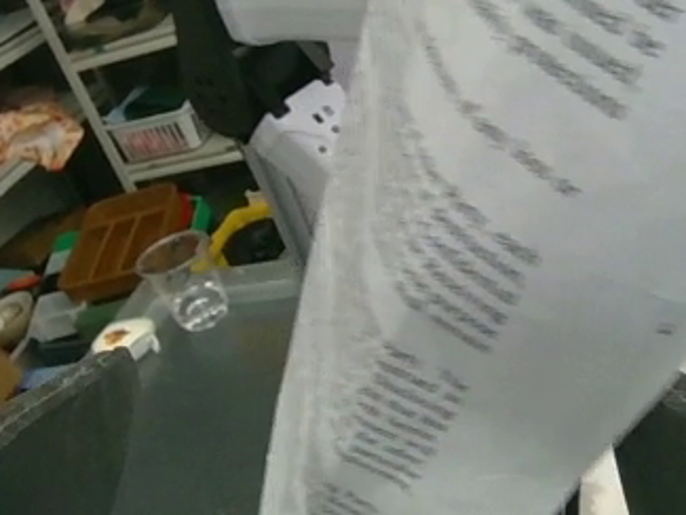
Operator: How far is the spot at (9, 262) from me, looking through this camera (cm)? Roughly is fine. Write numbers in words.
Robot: two hundred eighty-five centimetres
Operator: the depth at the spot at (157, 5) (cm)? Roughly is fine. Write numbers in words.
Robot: two hundred forty-five centimetres
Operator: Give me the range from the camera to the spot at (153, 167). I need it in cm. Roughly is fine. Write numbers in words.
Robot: two hundred seventy-two centimetres
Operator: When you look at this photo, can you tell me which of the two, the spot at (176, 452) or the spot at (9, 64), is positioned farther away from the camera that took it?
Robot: the spot at (9, 64)
